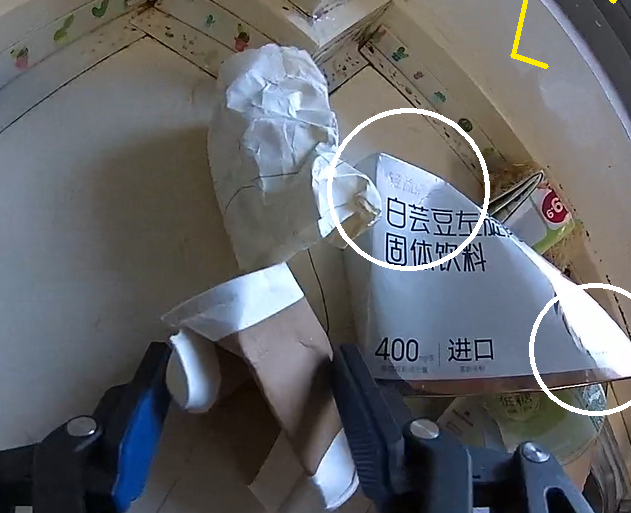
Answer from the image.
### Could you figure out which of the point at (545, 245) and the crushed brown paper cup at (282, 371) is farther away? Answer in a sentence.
Comparing how far the point at (545, 245) and the crushed brown paper cup at (282, 371) are from the camera, the farther is the point at (545, 245).

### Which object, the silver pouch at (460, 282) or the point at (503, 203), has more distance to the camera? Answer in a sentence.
From the camera's viewpoint, the farther of the silver pouch at (460, 282) and the point at (503, 203) is the point at (503, 203).

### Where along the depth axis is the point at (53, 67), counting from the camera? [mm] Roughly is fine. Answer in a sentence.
The depth of the point at (53, 67) is 120 mm.

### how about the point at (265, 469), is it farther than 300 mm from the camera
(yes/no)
No.

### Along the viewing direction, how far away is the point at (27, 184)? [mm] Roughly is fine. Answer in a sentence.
Looking through the camera, the point at (27, 184) is about 107 mm away.

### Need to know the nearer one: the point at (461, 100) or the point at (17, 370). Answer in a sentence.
Comparing how far the point at (461, 100) and the point at (17, 370) are from the camera, the nearer is the point at (17, 370).

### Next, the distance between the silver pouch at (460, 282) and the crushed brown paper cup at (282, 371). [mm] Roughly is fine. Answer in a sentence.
The distance separating the silver pouch at (460, 282) and the crushed brown paper cup at (282, 371) is roughly 73 mm.

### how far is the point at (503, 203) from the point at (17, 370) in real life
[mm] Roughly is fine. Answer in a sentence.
Measured in 3D, the distance from the point at (17, 370) to the point at (503, 203) is 246 mm.

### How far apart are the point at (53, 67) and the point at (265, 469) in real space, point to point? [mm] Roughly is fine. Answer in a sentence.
The segment joining the point at (53, 67) and the point at (265, 469) has a length of 174 mm.

